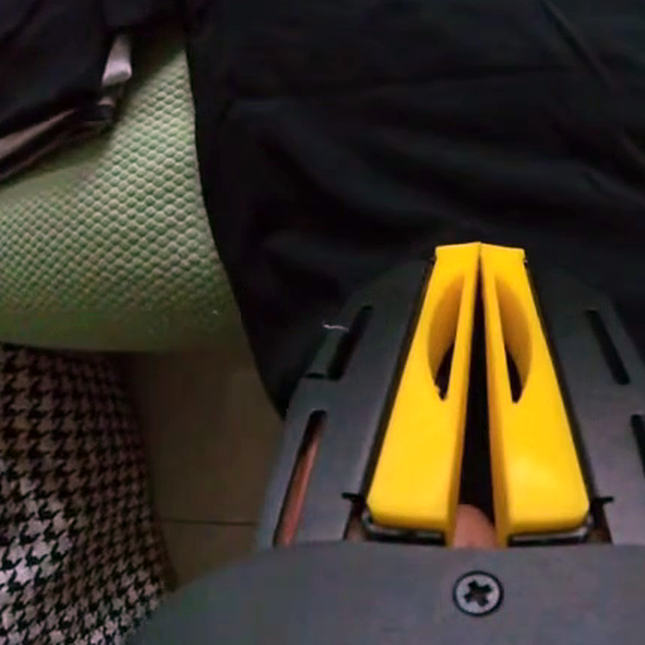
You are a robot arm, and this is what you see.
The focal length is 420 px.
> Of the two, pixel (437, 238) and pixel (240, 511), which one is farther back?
pixel (240, 511)
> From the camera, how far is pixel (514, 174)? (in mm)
205
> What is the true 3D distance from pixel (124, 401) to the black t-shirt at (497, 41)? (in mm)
742
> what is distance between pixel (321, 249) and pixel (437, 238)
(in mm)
63
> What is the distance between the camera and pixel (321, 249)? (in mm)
229
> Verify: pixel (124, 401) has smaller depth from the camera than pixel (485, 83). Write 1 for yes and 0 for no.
0
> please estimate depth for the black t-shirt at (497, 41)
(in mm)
215
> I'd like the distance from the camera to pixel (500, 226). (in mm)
207
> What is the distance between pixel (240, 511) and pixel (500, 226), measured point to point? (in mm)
682
